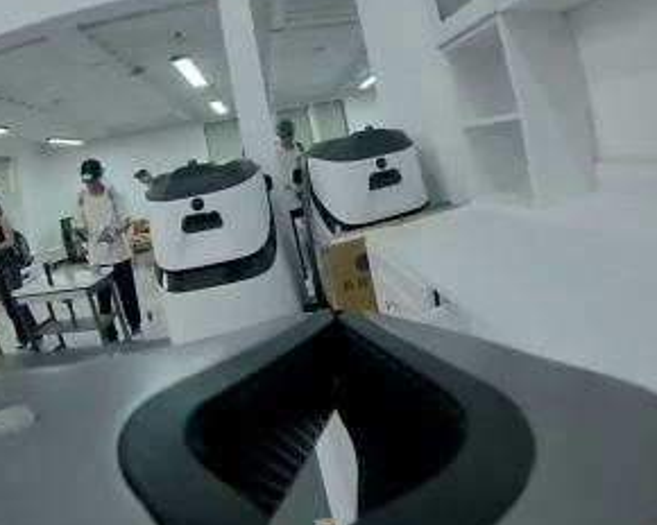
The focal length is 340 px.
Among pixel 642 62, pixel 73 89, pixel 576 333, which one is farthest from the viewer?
pixel 73 89

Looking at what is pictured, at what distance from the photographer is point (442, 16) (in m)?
0.76

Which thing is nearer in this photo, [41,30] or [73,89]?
[41,30]

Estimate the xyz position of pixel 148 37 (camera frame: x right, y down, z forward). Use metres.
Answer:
(-1.767, -1.991, 2.565)

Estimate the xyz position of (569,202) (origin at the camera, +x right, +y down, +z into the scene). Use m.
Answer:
(0.587, -0.112, 0.728)

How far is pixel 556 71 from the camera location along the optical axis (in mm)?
634

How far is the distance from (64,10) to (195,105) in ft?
8.46

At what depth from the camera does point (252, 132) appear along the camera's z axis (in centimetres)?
201.8

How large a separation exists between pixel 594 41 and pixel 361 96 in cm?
366.4

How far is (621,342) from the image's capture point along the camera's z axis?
0.30m

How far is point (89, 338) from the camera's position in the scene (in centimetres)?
273.5

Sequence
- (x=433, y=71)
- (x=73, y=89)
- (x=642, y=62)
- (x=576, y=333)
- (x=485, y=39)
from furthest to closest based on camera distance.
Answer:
(x=73, y=89)
(x=433, y=71)
(x=485, y=39)
(x=642, y=62)
(x=576, y=333)

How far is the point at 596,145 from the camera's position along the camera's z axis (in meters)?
0.70

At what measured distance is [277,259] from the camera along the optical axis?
1502 mm

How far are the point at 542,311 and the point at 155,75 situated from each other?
4335mm

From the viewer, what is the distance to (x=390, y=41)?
1.58 metres

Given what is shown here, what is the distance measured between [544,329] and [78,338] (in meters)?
3.40

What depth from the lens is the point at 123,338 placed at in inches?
107.36

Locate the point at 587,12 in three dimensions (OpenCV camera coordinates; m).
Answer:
(0.634, -0.550, 0.544)

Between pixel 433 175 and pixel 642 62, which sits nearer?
pixel 642 62

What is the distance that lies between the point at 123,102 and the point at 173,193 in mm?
3721

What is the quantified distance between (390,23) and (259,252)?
4.462 ft

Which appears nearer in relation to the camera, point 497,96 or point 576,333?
point 576,333
